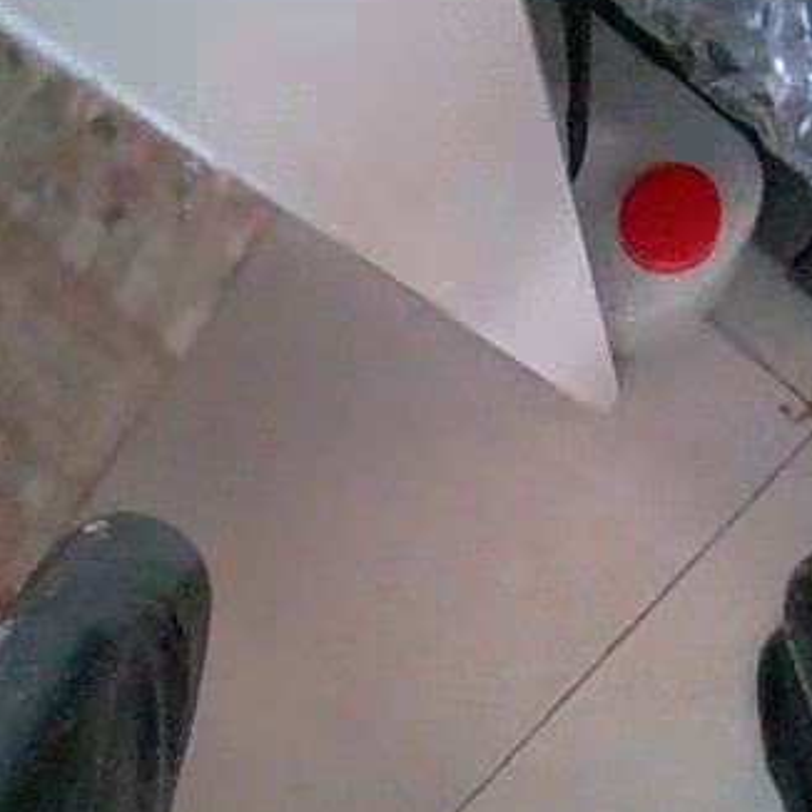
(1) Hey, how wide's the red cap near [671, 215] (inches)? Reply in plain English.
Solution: For the red cap near [671, 215], the width is 1.6 inches.
